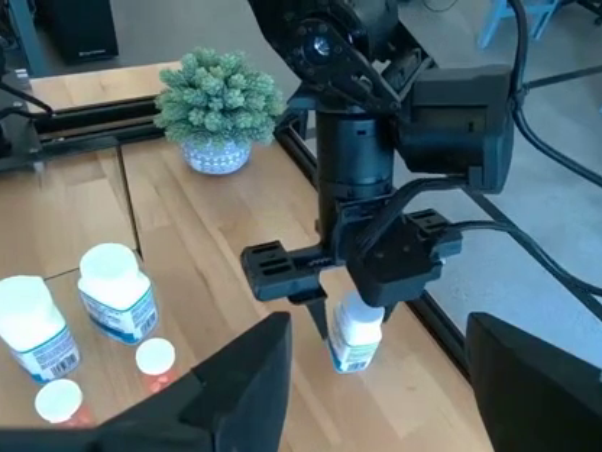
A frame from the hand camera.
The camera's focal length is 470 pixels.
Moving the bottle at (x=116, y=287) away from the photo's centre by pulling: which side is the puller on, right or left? Left.
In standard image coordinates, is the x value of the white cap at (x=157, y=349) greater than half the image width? No.
